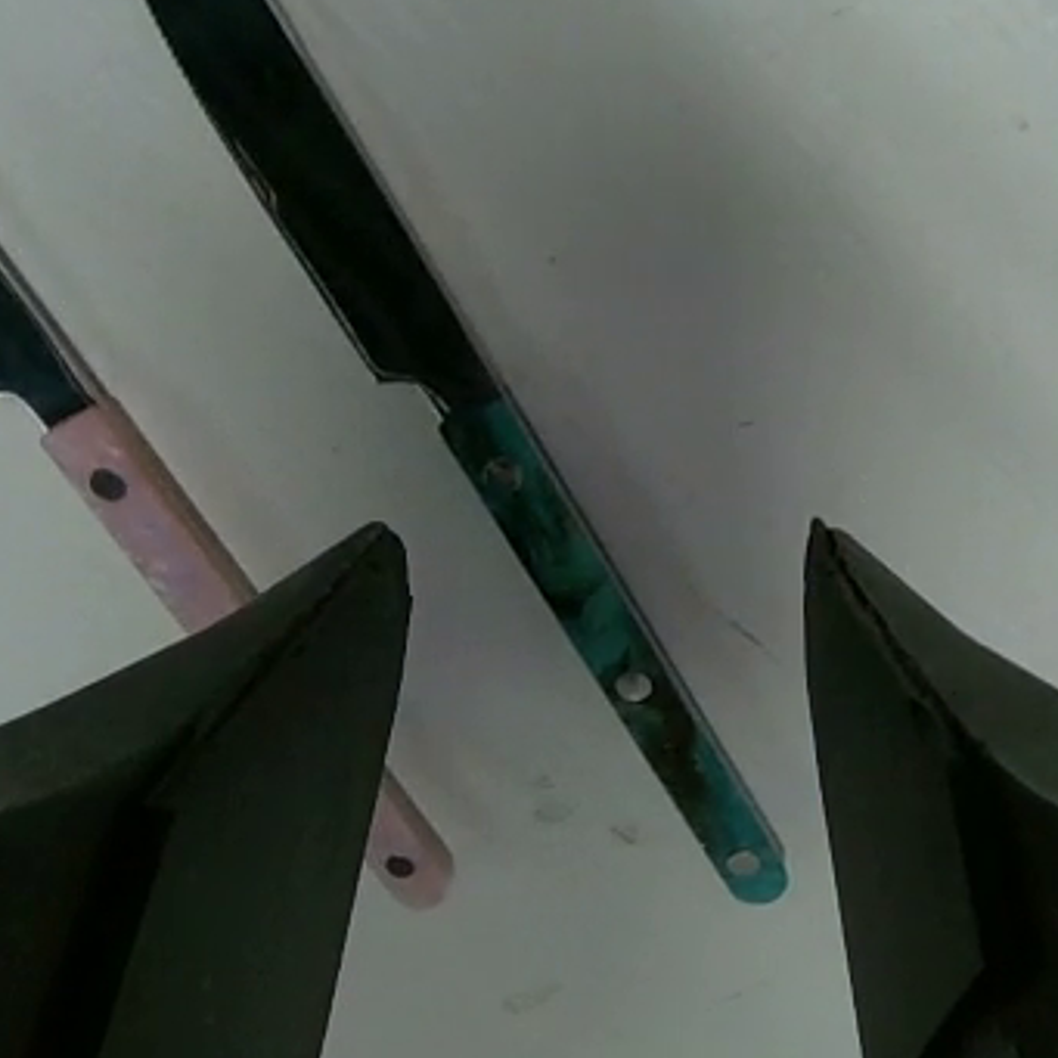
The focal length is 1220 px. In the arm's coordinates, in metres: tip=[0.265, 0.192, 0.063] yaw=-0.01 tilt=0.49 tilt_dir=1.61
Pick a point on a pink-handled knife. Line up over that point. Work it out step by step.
Pink-handled knife: pixel (128, 497)
Going straight down, the gripper lands at: (626, 391)
Error right in the image ≈ -0.084 m
Error up in the image ≈ -0.020 m
Image right, in the arm's axes = (cos(yaw), sin(yaw)) = (cos(-0.01), sin(-0.01)) = (1.000, -0.010)
Image up, in the arm's axes = (-sin(yaw), cos(yaw)) = (0.010, 1.000)
Move = error right × image right + error up × image up = -0.084 × (1.000, -0.010) + (-0.020) × (0.010, 1.000) = (-0.084, -0.019) m
Target = tip + move = (0.265, 0.192) + (-0.084, -0.019) = (0.181, 0.173) m
Length of the move = √((-0.084)² + (-0.019)²) = 0.086 m
Already lined up (within 0.02 m)? 0.086 ≥ 0.02, so no
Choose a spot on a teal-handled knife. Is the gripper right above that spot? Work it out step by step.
Teal-handled knife: pixel (383, 311)
Going straight down, the gripper lands at: (626, 391)
Error right in the image ≈ -0.038 m
Error up in the image ≈ 0.014 m
Image right, in the arm's axes = (cos(yaw), sin(yaw)) = (cos(-0.01), sin(-0.01)) = (1.000, -0.010)
Image up, in the arm's axes = (-sin(yaw), cos(yaw)) = (0.010, 1.000)
Move = error right × image right + error up × image up = -0.038 × (1.000, -0.010) + 0.014 × (0.010, 1.000) = (-0.038, 0.014) m
Target = tip + move = (0.265, 0.192) + (-0.038, 0.014) = (0.227, 0.206) m
Length of the move = √((-0.038)² + 0.014²) = 0.040 m
Lined up (within 0.02 m)? 0.040 ≥ 0.02, so no
